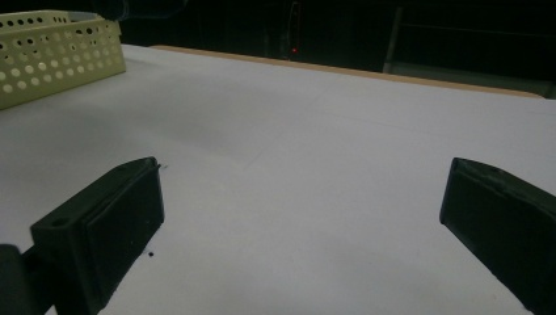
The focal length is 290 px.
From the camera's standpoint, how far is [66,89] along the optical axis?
15.67 inches

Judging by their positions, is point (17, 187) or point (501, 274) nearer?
point (501, 274)

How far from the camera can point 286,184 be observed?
0.721 ft

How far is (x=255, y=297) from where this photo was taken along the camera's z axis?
145 millimetres

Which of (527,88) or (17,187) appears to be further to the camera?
(527,88)

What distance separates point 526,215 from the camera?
0.065m

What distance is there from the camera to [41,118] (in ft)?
1.058

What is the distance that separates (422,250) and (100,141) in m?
0.293

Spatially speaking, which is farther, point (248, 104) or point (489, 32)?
point (489, 32)

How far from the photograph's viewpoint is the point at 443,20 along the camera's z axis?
1408 mm

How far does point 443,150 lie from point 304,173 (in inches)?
5.37

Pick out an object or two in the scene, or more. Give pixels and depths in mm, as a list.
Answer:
- basket (59, 53): 379 mm

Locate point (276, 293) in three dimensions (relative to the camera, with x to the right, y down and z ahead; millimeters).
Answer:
(-1, 70, 146)

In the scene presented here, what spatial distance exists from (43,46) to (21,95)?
0.068 meters

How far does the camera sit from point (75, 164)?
246 mm

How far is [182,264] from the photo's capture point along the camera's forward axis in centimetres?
16.1

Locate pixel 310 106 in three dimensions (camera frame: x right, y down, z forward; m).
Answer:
(0.039, -0.060, 0.343)

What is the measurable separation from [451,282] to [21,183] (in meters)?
0.309
